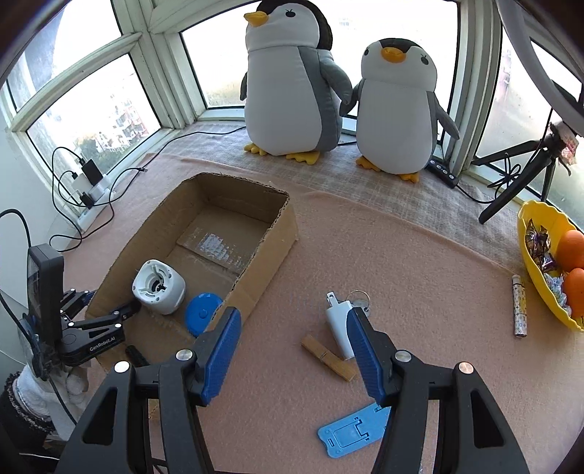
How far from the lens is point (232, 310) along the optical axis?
4.32 inches

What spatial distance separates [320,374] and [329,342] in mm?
32

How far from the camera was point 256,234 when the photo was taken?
0.275 meters

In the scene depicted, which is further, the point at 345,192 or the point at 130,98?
the point at 130,98

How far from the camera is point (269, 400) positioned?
0.586 ft

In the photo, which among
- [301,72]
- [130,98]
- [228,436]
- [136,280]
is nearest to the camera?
[228,436]

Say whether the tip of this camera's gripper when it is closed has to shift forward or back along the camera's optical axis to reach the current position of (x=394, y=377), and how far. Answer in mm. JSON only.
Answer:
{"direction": "back", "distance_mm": 63}

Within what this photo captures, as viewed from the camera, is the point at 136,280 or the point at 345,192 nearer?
the point at 136,280

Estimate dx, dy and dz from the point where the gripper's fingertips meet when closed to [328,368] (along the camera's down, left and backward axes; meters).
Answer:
(0.070, -0.032, -0.060)

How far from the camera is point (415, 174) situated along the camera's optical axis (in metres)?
0.297

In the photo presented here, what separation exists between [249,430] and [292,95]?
419 mm

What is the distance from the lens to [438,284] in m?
0.213

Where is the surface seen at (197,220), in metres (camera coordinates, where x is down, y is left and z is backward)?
(-0.048, 0.139, -0.306)

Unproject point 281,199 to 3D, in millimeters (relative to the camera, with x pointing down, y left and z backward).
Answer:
(-57, 12, -231)

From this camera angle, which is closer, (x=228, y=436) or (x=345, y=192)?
(x=228, y=436)

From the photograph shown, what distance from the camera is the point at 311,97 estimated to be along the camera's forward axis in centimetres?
27.2

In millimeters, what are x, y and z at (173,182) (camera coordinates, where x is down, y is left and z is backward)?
(-143, 237, -390)

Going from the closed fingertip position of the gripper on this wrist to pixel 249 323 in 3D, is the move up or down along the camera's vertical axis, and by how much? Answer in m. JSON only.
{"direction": "down", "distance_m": 0.036}

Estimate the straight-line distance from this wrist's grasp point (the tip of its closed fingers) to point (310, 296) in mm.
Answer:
103

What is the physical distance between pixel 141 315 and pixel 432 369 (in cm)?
30.5

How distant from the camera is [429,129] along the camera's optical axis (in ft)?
0.746

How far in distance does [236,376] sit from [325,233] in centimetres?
19.0

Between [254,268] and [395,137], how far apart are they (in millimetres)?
252

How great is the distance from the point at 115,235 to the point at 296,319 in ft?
1.273

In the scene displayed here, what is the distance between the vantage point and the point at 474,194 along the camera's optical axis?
271 millimetres

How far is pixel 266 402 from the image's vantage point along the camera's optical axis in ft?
0.584

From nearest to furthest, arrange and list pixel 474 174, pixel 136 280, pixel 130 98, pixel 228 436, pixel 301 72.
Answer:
pixel 228 436 < pixel 136 280 < pixel 301 72 < pixel 474 174 < pixel 130 98
